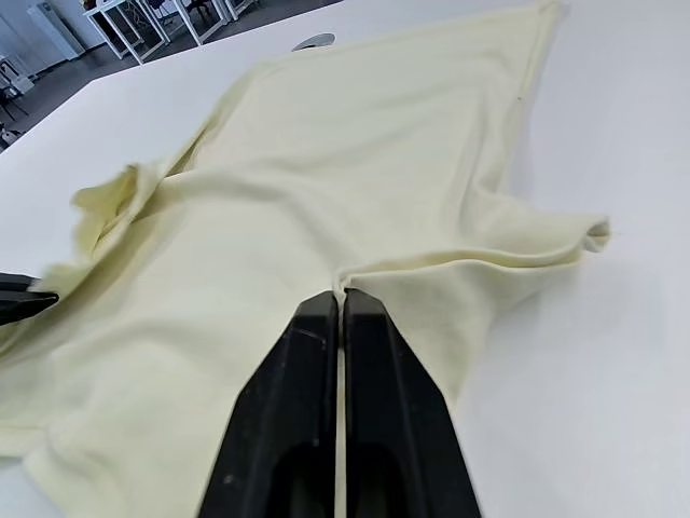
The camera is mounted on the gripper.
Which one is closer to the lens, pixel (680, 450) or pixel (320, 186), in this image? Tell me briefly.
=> Pixel (680, 450) sits closer.
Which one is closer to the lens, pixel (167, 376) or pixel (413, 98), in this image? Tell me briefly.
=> Pixel (167, 376) sits closer.
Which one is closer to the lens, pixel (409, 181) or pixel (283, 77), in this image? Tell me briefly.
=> Pixel (409, 181) sits closer.
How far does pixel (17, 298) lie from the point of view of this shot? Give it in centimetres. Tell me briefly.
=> Around 22.9 cm.
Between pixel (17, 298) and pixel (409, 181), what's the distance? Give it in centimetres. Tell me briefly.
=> Straight line: 28.3 cm.
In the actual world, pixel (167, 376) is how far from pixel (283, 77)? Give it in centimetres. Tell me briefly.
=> They're about 34.1 cm apart.
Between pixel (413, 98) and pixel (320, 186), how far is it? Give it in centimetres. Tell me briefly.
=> About 10.7 cm.
